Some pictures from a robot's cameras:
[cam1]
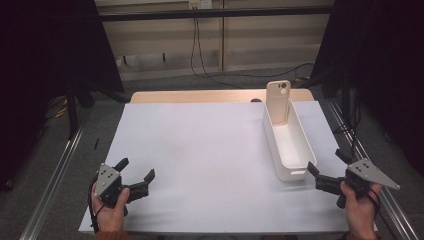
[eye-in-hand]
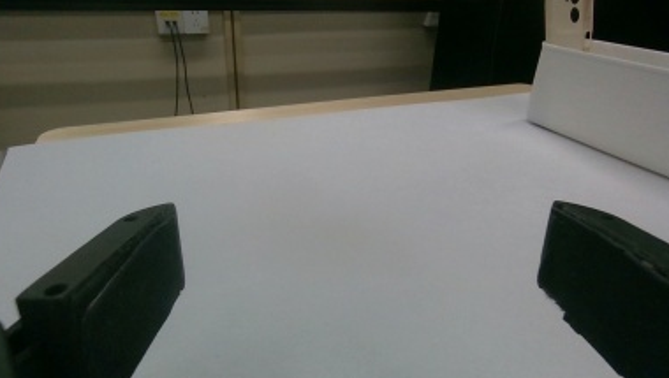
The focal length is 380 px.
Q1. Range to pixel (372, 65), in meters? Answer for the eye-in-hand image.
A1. About 1.78 m.

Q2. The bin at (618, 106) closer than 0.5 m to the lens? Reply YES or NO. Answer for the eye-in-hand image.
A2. YES

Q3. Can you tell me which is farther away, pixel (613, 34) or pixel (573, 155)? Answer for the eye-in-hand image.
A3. My answer is pixel (613, 34).

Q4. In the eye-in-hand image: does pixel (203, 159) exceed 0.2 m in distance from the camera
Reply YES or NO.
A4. YES

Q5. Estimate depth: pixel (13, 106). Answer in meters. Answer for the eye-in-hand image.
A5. It's about 1.17 m away.

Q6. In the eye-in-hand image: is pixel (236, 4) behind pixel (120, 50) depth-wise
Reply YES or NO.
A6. NO

